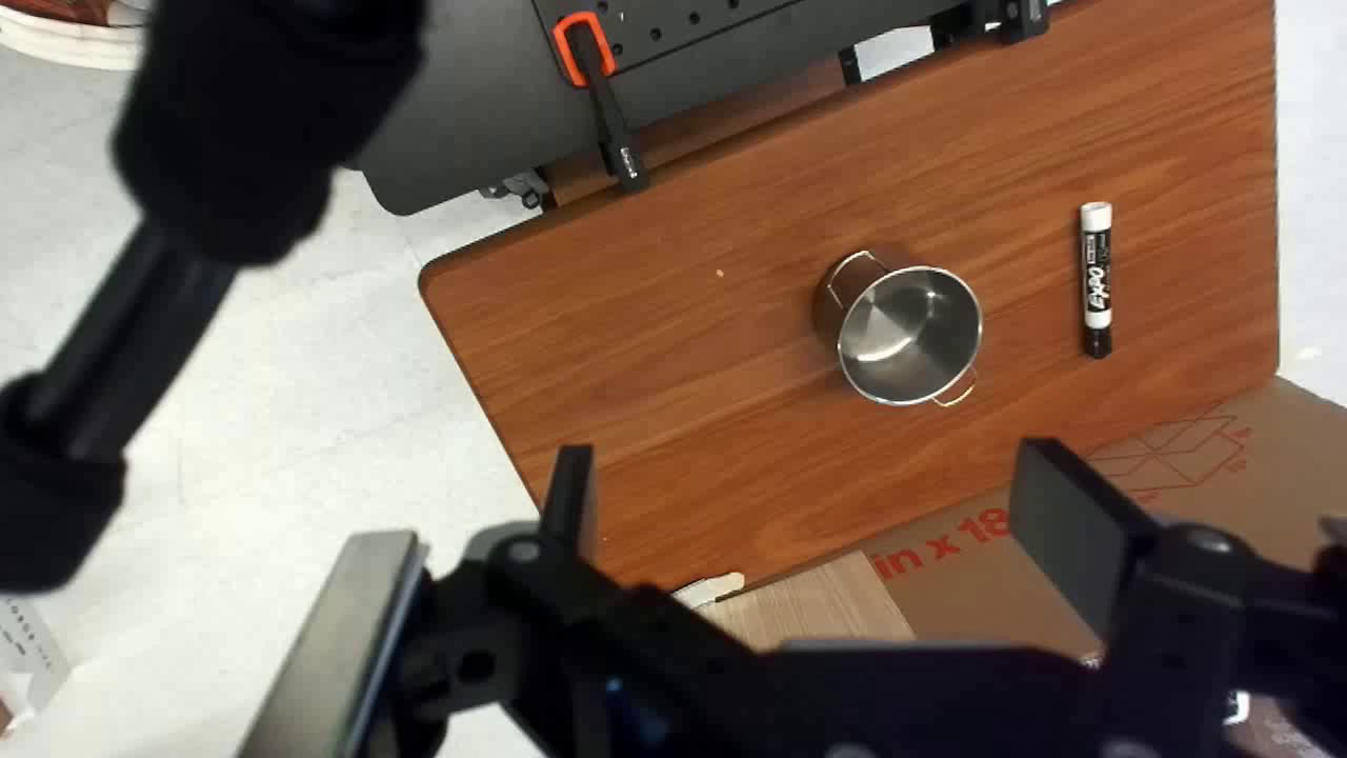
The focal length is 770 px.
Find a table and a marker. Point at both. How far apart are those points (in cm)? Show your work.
Table: at (652, 347), depth ~ 54.8 cm
Marker: at (1098, 283), depth ~ 58.6 cm
Offset in the image plane ~ 34.0 cm
Depth offset = 58.6 - 54.8 = 3.8 cm
Total distance = sqrt(offset in the image plane**2 + depth offset**2) = sqrt(34.0**2 + 3.8**2) = 34.2 cm
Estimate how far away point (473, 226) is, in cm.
126.1
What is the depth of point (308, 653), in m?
0.091
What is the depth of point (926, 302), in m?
0.565
